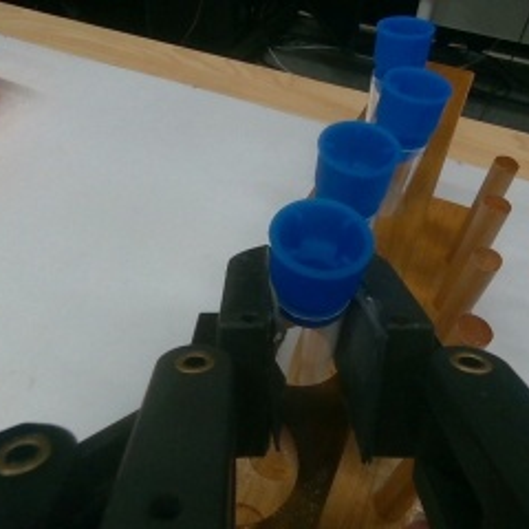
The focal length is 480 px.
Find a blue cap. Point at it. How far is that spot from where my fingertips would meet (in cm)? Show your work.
Where the fingertips would meet: pixel (294, 300), depth ≈ 11.2 cm
Blue cap: pixel (320, 256), depth ≈ 7.9 cm
Forward = object depth − fingertip depth = 7.9 − 11.2 = -3.3 cm
Right of the fingertips ≈ 0.2 cm
Down from the fingertips ≈ -1.0 cm
Distance = √(forward² + right² + down²) = √((-3.3)² + 0.2² + (-1.0)²) = 3.5 cm
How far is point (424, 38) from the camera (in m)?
0.132
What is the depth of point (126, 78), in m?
0.374
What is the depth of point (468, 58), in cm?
179.1
